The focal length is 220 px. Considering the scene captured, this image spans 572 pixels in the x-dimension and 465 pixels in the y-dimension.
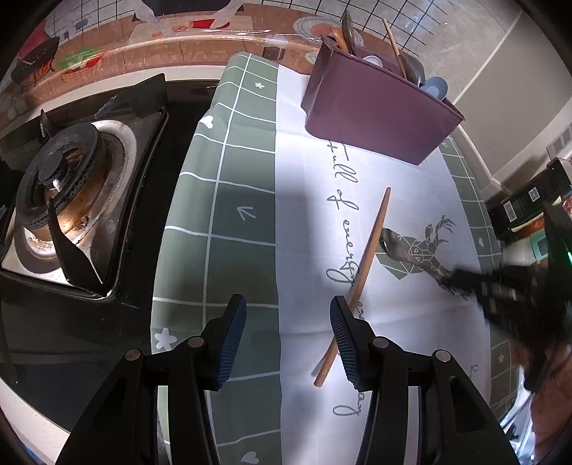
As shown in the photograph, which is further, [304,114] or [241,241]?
[304,114]

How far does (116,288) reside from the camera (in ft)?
0.384

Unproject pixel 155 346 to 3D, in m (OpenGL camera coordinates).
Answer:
(-0.077, -0.061, -0.101)

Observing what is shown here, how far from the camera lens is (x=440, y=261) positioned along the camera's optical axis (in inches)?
8.17

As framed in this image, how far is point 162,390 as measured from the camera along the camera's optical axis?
0.311ft

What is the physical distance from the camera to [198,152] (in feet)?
0.542

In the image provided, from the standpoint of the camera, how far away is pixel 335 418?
4.85 inches

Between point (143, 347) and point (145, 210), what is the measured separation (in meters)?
0.101

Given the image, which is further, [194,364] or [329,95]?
[329,95]

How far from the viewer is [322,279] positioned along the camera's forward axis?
0.540ft

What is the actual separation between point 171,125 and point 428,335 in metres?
0.333

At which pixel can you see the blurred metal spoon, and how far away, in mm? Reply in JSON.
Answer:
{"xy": [394, 247], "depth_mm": 196}

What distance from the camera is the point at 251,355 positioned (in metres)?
0.123

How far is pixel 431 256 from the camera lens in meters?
0.206

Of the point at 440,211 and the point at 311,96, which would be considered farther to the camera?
the point at 440,211

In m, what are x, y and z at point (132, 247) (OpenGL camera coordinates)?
(-0.112, -0.004, -0.131)

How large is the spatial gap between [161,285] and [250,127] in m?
0.170
